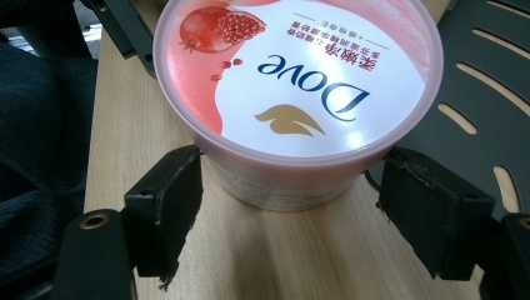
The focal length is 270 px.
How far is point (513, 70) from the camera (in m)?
0.178
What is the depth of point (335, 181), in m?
0.081
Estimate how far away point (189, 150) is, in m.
0.087
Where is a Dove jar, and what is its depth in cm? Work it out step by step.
Location: (299, 79)
Opposite edges: (171, 105), (430, 105)
Size in pixels = 430 - 171 = 259 px
Actual size ≈ 6.7 cm
Distance = focal length · actual size / size in pixels = 270 · 6.7 / 259 = 7.0 cm
